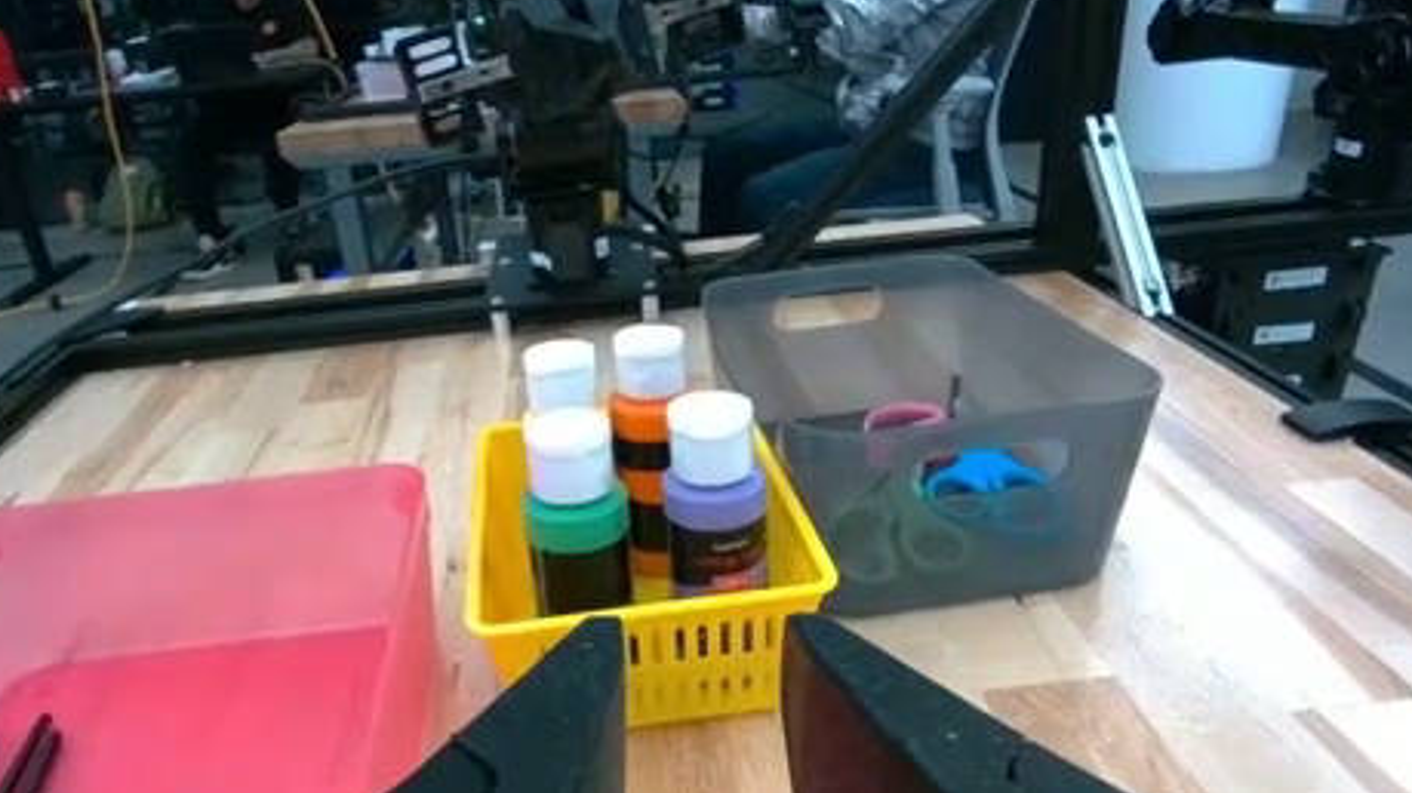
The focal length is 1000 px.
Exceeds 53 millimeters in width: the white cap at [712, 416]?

No

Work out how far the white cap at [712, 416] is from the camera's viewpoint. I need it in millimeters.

311 millimeters

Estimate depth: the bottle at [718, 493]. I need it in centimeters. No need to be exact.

31 centimeters

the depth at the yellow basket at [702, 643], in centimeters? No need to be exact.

31 centimeters

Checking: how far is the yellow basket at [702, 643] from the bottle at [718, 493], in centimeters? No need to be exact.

5 centimeters

